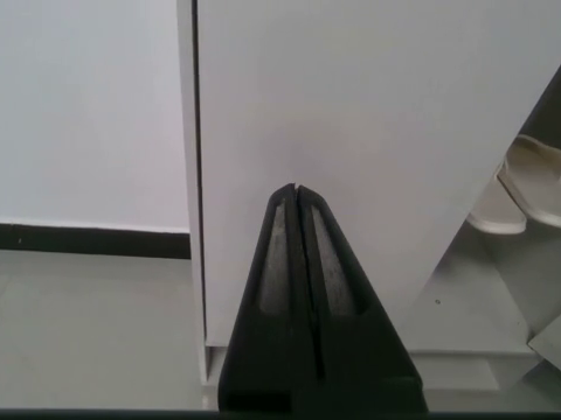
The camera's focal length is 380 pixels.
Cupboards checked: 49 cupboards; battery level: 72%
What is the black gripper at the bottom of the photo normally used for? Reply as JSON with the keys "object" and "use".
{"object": "gripper", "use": "grasping and holding things"}
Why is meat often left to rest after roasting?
To help it keep its juices
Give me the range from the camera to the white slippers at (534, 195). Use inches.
17.2 inches.
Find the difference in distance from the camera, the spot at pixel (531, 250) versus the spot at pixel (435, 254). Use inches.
8.3 inches.
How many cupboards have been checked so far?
So far, 49 cupboards have been checked.
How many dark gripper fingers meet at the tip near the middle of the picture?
There are two gripper fingers meeting at the tip.
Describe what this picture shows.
A black gripper points towards a plain white panel, with a grey surface to the left and some pale, rounded items that look like footwear in a compartment on the right.
